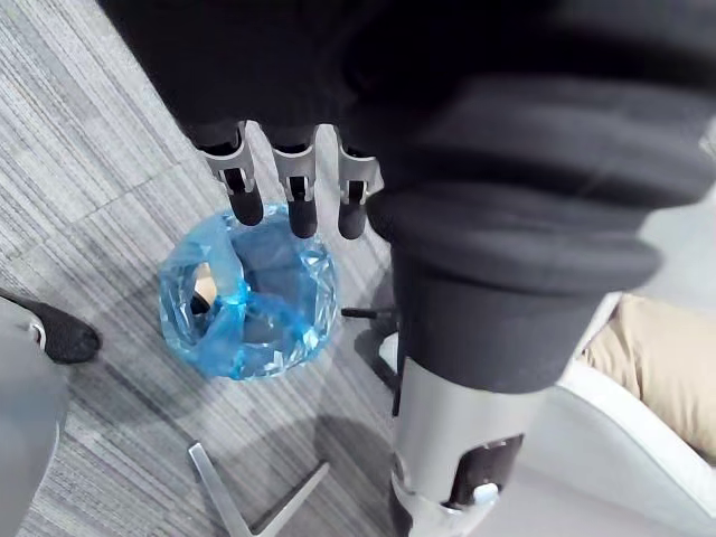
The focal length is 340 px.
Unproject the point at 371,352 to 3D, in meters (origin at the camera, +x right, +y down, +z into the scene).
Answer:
(0.015, 0.184, 0.838)

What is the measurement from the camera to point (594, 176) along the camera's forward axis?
47 millimetres

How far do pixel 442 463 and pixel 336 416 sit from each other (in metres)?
0.76

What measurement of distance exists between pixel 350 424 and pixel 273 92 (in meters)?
0.83

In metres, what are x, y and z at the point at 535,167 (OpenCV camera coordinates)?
(0.024, -0.016, 0.048)

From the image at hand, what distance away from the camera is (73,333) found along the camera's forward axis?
1.565 feet

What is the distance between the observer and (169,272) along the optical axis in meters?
0.37

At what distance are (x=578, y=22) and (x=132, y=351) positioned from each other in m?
0.66

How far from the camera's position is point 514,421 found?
6.9 centimetres

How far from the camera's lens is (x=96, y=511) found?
0.51m

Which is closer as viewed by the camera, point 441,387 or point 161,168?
point 441,387

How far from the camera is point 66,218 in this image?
48.2 centimetres

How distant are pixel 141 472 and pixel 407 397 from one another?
67.0 cm

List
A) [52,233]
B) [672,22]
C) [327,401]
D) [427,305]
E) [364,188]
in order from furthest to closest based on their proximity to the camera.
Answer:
1. [327,401]
2. [52,233]
3. [364,188]
4. [427,305]
5. [672,22]

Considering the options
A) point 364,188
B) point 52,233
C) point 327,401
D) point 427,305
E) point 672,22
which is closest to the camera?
point 672,22

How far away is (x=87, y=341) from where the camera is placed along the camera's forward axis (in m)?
0.49

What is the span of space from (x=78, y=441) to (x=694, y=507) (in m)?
0.94

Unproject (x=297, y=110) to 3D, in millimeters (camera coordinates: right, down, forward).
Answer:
(-15, -37, 73)

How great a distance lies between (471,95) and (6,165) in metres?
0.64

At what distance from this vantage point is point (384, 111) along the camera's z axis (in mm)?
55

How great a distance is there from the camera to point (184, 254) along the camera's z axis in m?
0.36

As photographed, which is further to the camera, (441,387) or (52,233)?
(52,233)

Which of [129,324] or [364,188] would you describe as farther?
[129,324]
